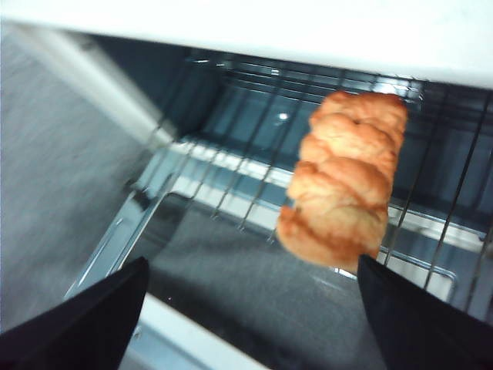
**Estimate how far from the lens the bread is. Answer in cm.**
18.1

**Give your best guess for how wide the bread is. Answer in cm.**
5.3

